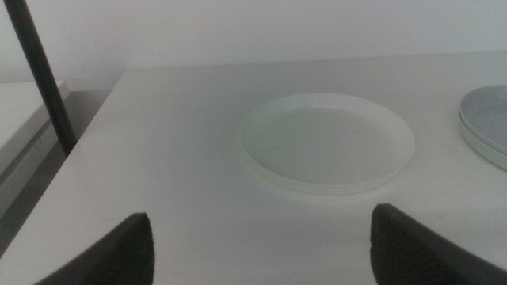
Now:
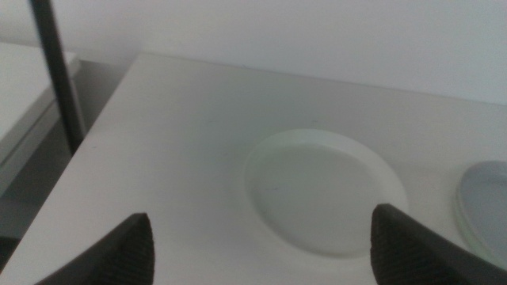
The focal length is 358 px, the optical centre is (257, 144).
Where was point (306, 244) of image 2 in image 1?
[316, 184]
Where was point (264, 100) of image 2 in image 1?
[251, 84]
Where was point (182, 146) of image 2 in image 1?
[176, 131]
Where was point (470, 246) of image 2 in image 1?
[486, 159]
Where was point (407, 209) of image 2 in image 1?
[412, 137]
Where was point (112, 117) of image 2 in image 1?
[104, 121]
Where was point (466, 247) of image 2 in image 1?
[483, 160]
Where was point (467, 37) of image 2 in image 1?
out of view
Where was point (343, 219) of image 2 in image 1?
[349, 159]
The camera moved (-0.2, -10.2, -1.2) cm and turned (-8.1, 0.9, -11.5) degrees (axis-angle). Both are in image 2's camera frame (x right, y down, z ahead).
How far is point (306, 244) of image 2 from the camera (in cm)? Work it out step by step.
In image 1: (316, 184)
Lens distortion: small
Without the rotation = (316, 184) rotated by (8.1, -0.9, 11.5) degrees = (306, 144)
Disparity in y = 144 - 244 = -100 px
Pixels from centre = 144 - 144 = 0 px
Depth = (focal length · move down - pixels from centre · move ahead) / disparity = (358 · (-10.2) - 0 · (-1.2)) / (-100) = (-3651.6 - 0) / (-100) = -3651.6 / (-100) = 36.5 cm
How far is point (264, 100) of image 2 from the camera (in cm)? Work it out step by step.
In image 1: (251, 84)
Lens distortion: small
Without the rotation = (251, 84) rotated by (8.1, -0.9, 11.5) degrees = (263, 30)
Disparity in y = 30 - 100 = -70 px
Pixels from centre = 30 - 144 = -114 px
Depth = (focal length · move down - pixels from centre · move ahead) / disparity = (358 · (-10.2) - (-114) · (-1.2)) / (-70) = (-3651.6 - 136.8) / (-70) = -3788.4 / (-70) = 54.1 cm
